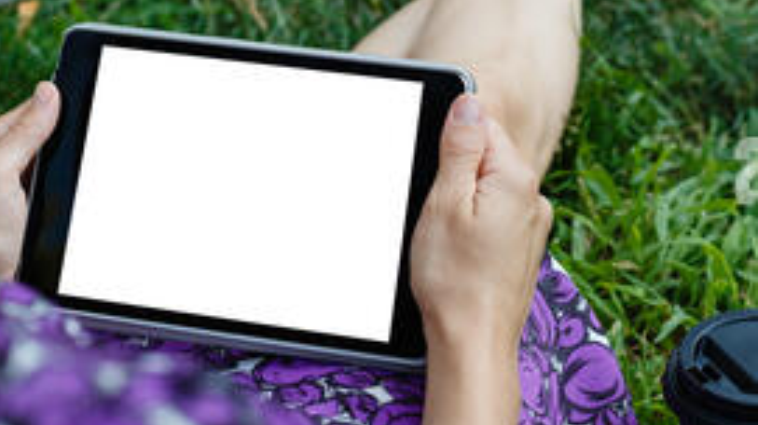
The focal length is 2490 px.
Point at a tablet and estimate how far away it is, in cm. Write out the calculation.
Location: (239, 194)
Opposite edges: (37, 171), (418, 211)
Size in the image = sqrt((418 - 37)**2 + (211 - 171)**2) = 383 px
True size ~ 18.8 cm
Distance = focal length * true size / size in the image = 2490 * 18.8 / 383 = 122.2 cm
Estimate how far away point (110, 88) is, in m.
1.247
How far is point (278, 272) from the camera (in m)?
1.212
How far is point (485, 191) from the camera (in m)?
1.190
